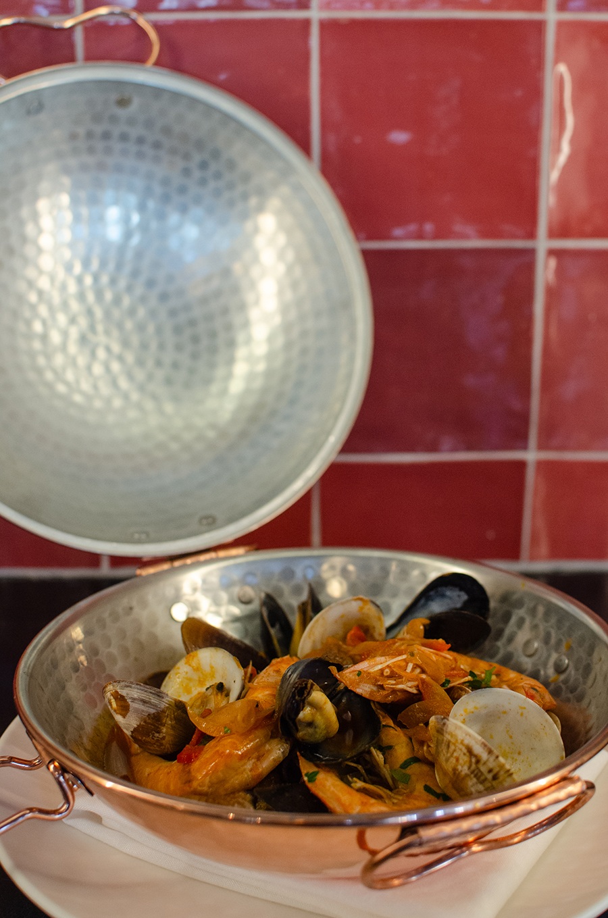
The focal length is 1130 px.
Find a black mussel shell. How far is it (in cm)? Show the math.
Location: (342, 703)
Opposite edges: (286, 670), (365, 749)
Size in the image = sqrt((365 - 286)^2 + (749 - 670)^2) = 112 px
True size ≈ 4.6 cm
Distance = focal length * true size / size in the image = 1130 * 4.6 / 112 = 46.4 cm
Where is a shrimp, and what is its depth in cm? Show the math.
Location: (433, 663)
Opposite edges: (339, 672), (548, 692)
Size in the image = sqrt((548 - 339)^2 + (692 - 672)^2) = 210 px
True size ≈ 9.4 cm
Distance = focal length * true size / size in the image = 1130 * 9.4 / 210 = 50.6 cm
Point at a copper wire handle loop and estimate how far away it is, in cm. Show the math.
Location: (475, 833)
Opposite edges: (361, 876), (594, 787)
Size in the image = sqrt((594 - 361)^2 + (876 - 787)^2) = 249 px
True size ≈ 8.8 cm
Distance = focal length * true size / size in the image = 1130 * 8.8 / 249 = 39.9 cm
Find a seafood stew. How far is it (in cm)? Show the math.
Location: (339, 710)
Opposite edges: (111, 728), (552, 698)
Size in the image = sqrt((552 - 111)^2 + (728 - 698)^2) = 442 px
True size ≈ 18.8 cm
Distance = focal length * true size / size in the image = 1130 * 18.8 / 442 = 48.1 cm
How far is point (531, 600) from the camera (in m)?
0.567
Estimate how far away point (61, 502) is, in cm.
67.4
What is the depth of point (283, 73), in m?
0.715
